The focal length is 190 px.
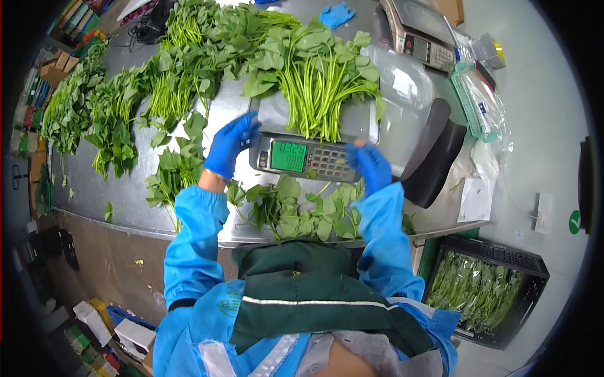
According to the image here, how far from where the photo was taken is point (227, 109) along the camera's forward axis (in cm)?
53.3

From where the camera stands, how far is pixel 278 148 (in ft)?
1.62

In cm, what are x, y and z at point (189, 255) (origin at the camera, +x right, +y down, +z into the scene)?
(-20.1, 12.6, 29.4)

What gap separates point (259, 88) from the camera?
41.9 centimetres

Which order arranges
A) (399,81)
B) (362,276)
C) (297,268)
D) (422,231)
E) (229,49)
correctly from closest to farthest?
(297,268) → (362,276) → (229,49) → (399,81) → (422,231)

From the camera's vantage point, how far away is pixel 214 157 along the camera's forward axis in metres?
0.31

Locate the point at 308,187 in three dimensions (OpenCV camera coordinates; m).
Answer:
(0.026, 0.005, 0.561)

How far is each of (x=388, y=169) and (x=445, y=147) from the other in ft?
1.43

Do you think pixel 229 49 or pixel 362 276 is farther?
pixel 229 49

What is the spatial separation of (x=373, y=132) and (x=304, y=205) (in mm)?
281

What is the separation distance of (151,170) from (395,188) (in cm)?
73.0

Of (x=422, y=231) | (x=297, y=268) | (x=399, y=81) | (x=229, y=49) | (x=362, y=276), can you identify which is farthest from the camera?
(x=422, y=231)

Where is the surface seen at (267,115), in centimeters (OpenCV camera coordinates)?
(-7.8, -17.2, 44.3)

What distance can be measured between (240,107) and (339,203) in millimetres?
417

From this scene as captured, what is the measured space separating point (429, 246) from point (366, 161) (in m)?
0.76

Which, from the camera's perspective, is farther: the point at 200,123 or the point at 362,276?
the point at 200,123

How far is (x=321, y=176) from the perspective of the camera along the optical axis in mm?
539

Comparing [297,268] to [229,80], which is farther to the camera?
[229,80]

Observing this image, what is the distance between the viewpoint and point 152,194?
0.51 metres

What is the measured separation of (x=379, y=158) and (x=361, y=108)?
174 mm

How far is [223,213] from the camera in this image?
1.106 feet

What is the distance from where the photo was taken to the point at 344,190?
21.93 inches

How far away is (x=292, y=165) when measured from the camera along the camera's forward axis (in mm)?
523
